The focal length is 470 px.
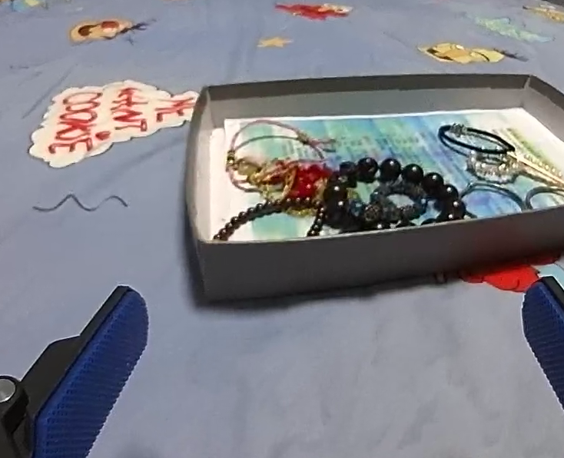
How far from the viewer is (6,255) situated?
8.99 inches

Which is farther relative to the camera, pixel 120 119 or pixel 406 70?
pixel 406 70

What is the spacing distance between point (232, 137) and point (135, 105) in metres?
0.10

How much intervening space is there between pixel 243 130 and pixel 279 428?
0.24m

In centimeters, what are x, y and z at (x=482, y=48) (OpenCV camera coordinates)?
(28.2, -25.2, 59.0)

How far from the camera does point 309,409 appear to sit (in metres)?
0.17

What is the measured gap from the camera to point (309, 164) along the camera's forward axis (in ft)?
1.00

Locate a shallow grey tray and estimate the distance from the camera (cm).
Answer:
(413,256), 21.8 cm

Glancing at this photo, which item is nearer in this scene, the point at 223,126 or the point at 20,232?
the point at 20,232

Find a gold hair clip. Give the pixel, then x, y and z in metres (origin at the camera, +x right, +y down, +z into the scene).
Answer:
(555, 175), at (0.199, -0.034, 0.303)

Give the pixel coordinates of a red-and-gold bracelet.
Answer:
[294, 179]

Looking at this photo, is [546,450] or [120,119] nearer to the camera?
[546,450]

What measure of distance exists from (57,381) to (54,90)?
41.1 cm

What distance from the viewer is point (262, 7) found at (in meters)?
0.73

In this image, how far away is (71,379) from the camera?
8.0 cm

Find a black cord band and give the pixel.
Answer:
(479,140)

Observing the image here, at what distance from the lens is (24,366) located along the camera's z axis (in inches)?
6.86

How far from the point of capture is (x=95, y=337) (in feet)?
0.31

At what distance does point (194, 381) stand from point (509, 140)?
0.30m

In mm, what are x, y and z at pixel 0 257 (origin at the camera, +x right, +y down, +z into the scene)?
(-154, 21, 226)

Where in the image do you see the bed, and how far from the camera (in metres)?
(260, 417), 0.168 metres

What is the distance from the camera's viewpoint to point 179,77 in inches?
17.64
